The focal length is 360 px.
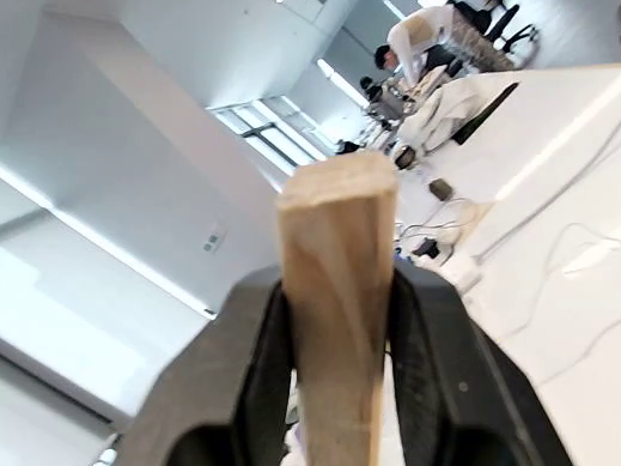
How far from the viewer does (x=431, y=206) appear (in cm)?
102.0

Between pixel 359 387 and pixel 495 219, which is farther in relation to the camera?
pixel 495 219

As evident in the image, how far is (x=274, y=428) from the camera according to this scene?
71 millimetres

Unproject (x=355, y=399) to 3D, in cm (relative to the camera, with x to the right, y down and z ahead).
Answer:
(1.2, 4.2, 8.9)

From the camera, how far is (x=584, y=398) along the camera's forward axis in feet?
1.030

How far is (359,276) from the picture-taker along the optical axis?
0.075 meters

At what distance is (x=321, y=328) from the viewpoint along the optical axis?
3.20 inches

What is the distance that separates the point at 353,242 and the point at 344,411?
0.048 m

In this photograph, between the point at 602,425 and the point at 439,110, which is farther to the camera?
the point at 439,110

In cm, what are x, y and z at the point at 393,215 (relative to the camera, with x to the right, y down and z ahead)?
(1.7, -0.4, 7.2)

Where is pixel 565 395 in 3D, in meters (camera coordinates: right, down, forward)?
(0.249, 0.159, 0.331)

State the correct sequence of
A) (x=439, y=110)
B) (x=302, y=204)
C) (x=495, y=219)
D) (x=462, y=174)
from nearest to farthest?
(x=302, y=204), (x=495, y=219), (x=462, y=174), (x=439, y=110)

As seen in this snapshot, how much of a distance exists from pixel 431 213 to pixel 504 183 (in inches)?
9.84

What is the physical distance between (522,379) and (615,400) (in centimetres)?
34.7

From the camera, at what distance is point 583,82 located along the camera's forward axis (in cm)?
75.0

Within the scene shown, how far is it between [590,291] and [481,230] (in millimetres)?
316

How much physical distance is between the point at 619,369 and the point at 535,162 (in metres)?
0.494

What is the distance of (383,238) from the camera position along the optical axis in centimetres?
7.2

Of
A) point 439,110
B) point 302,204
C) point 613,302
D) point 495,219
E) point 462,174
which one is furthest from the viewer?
point 439,110

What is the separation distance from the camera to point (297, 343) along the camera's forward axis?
8.4 cm

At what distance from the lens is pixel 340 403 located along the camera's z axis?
0.090 m

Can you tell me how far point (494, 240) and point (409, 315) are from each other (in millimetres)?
637
